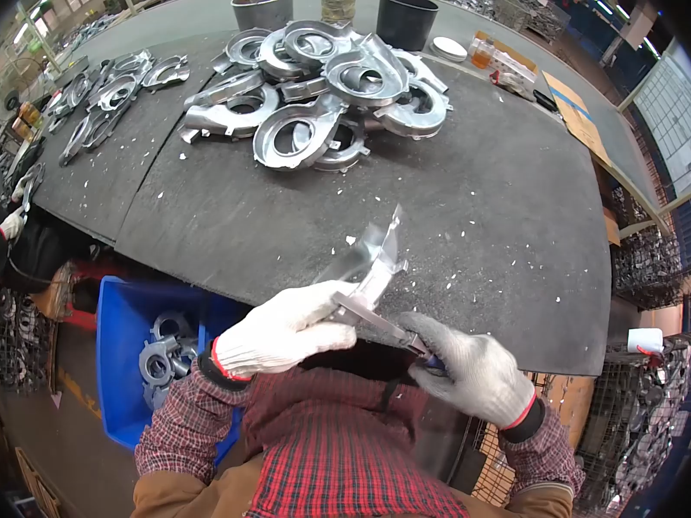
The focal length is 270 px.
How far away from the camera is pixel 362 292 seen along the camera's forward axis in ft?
0.837

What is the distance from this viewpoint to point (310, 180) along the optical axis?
1.529 ft

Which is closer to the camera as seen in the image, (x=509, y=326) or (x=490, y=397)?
(x=490, y=397)

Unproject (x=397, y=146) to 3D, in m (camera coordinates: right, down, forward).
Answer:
(0.107, -0.230, 0.506)

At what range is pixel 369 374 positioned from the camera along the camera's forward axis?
0.539 m

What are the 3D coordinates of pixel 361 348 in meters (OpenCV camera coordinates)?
(0.034, 0.188, 0.540)

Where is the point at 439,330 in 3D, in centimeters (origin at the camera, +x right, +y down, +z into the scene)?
(9.3, 7.1, 24.6)

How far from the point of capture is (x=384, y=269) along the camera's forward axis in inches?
10.62

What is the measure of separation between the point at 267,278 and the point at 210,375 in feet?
0.665

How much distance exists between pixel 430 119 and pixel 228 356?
0.483 meters

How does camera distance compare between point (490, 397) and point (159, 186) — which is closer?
point (490, 397)

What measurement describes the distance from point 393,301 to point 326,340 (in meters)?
0.199

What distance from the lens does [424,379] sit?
10.54 inches

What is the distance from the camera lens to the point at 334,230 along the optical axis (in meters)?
0.445

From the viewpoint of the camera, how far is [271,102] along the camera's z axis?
47.5 centimetres

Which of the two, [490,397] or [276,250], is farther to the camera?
[276,250]

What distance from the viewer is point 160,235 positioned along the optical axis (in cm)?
41.7

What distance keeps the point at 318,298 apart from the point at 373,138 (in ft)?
1.305

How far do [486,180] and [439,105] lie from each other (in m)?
0.191

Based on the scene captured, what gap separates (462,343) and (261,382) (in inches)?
17.60

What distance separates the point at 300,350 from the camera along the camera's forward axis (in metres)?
0.240
